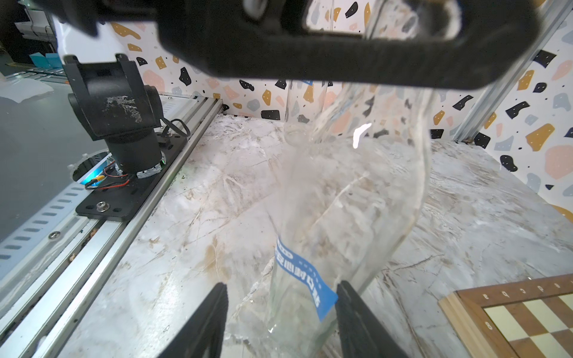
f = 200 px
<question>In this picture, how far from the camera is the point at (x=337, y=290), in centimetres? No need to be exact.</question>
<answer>9 centimetres</answer>
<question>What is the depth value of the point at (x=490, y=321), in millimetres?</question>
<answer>196 millimetres</answer>
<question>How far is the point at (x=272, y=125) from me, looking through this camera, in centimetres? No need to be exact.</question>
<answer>50 centimetres</answer>
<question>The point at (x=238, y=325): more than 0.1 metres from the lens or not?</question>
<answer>yes</answer>
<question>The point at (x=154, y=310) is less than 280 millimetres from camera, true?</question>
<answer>yes</answer>
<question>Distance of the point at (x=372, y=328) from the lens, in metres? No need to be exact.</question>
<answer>0.07 metres</answer>
